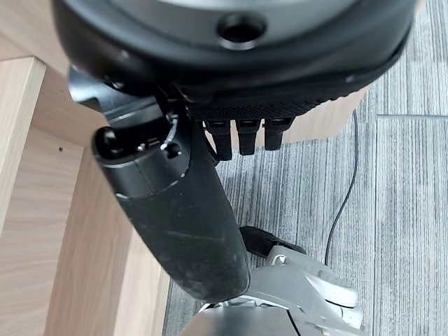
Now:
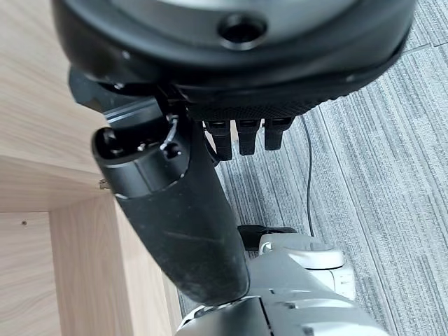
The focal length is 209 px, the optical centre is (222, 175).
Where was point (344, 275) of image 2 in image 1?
[353, 317]
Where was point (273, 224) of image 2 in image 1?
[285, 237]
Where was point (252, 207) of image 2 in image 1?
[271, 214]
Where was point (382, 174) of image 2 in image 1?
[416, 232]
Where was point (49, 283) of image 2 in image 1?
[63, 211]
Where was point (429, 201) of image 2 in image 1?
out of view
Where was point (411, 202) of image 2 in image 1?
[434, 270]
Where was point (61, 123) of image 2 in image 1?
hidden
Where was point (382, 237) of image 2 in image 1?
[391, 292]
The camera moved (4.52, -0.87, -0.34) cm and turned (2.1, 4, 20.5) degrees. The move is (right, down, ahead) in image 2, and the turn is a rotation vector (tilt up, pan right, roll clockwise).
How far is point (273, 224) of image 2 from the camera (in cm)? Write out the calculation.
In image 1: (285, 237)
Lens distortion: small
Corrected for the turn = (285, 237) rotated by (-2.1, -4, -20.5) degrees = (289, 221)
Disparity in x = 289 - 273 = 16 px
Pixels from centre = 289 - 222 = 67 px
Depth = (focal length · move right - pixels from centre · move ahead) / disparity = (209 · 4.52 - 67 · (-0.34)) / 16 = (944.68 - (-22.78)) / 16 = 967.46 / 16 = 60.5 cm
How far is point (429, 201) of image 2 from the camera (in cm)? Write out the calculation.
In image 1: out of view, so can't triangulate
Estimated depth ≈ 50.8 cm
